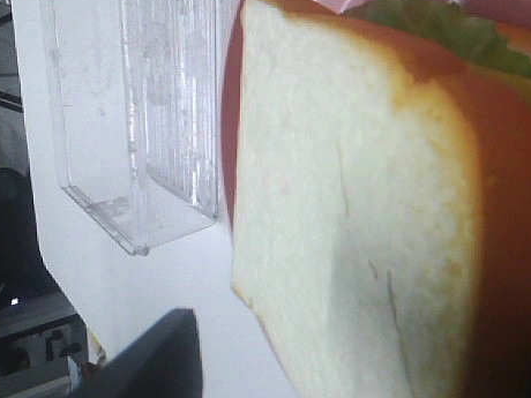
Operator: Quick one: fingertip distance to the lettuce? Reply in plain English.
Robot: About 3.3in.
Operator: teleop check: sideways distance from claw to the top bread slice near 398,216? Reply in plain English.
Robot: Around 0.4in right.
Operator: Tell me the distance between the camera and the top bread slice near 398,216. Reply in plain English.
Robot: Roughly 4.0in.
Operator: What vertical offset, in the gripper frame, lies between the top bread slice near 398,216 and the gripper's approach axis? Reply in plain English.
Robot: 1.2in up relative to the gripper axis.
